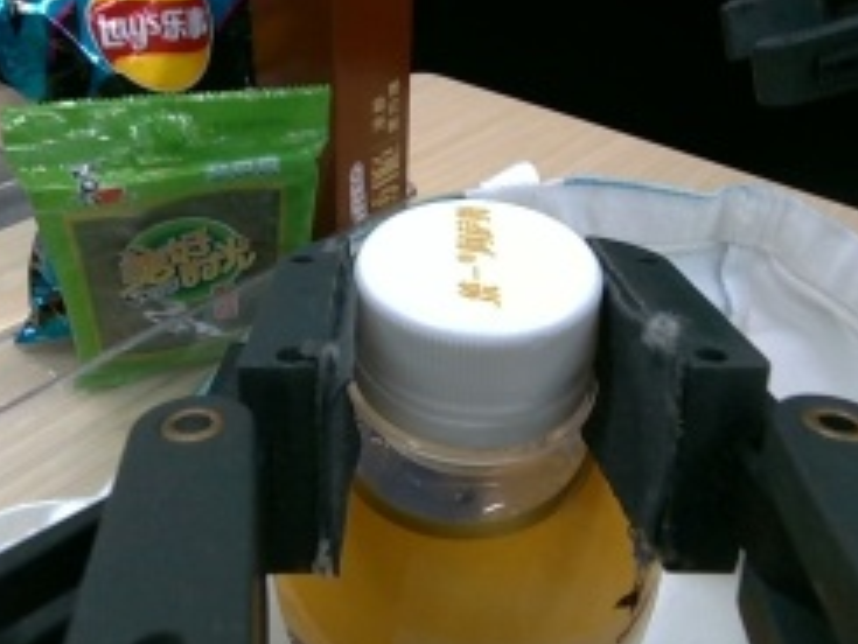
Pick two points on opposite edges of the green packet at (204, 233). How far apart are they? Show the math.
Physical span ≈ 10.5 cm
Opposite edges: (42, 246), (311, 225)
Apparent span = sqrt((311 - 42)^2 + (246 - 225)^2) = 270 px
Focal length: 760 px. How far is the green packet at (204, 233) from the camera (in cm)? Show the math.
Depth = focal length * physical span / apparent span = 760 * 10.5 / 270 = 29.6 cm
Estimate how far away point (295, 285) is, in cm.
8.8
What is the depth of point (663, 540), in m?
0.07
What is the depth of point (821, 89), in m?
0.26
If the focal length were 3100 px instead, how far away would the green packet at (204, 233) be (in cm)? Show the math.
Depth = focal length * physical span / apparent span = 3100 * 10.5 / 270 = 120.6 cm
